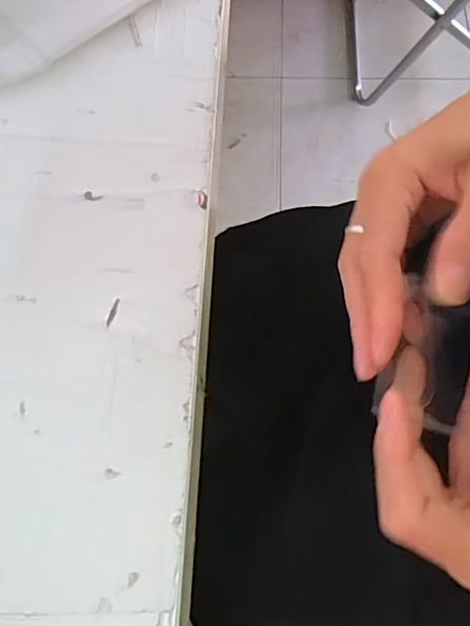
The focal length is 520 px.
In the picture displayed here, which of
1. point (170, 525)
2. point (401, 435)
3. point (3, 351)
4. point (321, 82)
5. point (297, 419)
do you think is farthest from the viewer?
point (321, 82)

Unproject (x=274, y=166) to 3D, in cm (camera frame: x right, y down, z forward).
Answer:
(8.6, -32.5, 110.1)

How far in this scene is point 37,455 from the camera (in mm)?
243

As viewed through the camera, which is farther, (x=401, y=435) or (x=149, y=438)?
(x=149, y=438)

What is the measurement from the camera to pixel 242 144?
110.7 centimetres

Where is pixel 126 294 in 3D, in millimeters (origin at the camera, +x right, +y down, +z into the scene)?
(-50, -11, 255)

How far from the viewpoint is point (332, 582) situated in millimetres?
437

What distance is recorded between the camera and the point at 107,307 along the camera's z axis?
0.254 meters

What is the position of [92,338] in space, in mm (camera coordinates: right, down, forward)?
(-64, 9, 251)

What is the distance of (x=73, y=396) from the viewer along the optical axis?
0.807ft

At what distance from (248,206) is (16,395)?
0.874m

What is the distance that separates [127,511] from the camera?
0.234m

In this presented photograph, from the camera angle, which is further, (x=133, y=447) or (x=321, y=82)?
(x=321, y=82)

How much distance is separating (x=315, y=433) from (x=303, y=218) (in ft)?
0.724

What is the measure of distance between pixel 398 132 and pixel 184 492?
1037 millimetres

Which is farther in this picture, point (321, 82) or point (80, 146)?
point (321, 82)

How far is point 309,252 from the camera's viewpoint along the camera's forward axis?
1.662 ft

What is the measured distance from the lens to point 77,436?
242mm

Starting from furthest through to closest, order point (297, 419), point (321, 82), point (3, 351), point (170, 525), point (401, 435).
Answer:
1. point (321, 82)
2. point (297, 419)
3. point (3, 351)
4. point (170, 525)
5. point (401, 435)

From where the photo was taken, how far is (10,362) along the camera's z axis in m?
0.252

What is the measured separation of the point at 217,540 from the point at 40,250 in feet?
0.974

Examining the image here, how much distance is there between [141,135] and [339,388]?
27.0 cm

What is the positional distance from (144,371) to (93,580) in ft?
0.256
